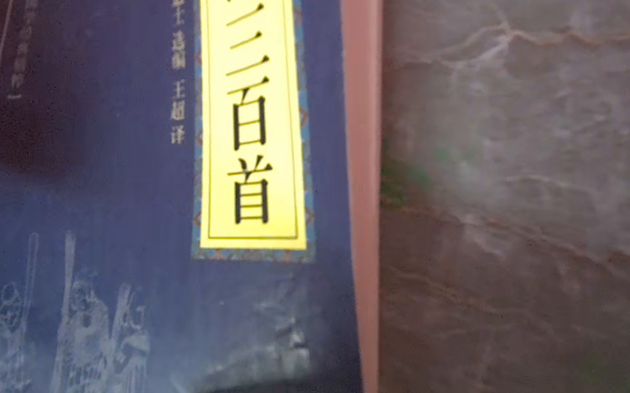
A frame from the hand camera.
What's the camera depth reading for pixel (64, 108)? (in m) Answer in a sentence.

It's 0.125 metres away.

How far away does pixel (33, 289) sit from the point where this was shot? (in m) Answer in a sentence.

It's about 0.114 metres away.

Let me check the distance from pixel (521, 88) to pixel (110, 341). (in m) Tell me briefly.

Somewhere around 0.121 metres.

